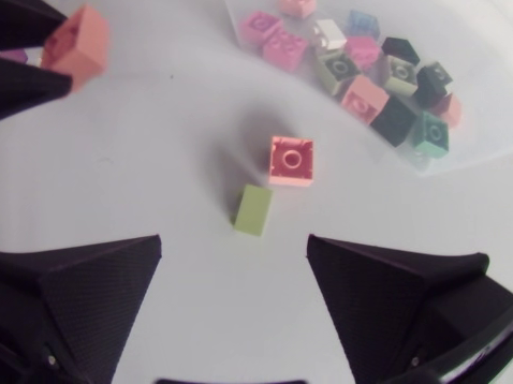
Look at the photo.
Width-wise, the yellow-green brick at pixel (252, 208) comes in at 0.018 meters.
The estimated width of the salmon-red brick at pixel (290, 159) is 0.031 meters.
Along its longest axis, the yellow-green brick at pixel (252, 208) measures 0.031 meters.
In camera coordinates, the yellow-green brick at pixel (252, 208) has a depth of 0.154 meters.
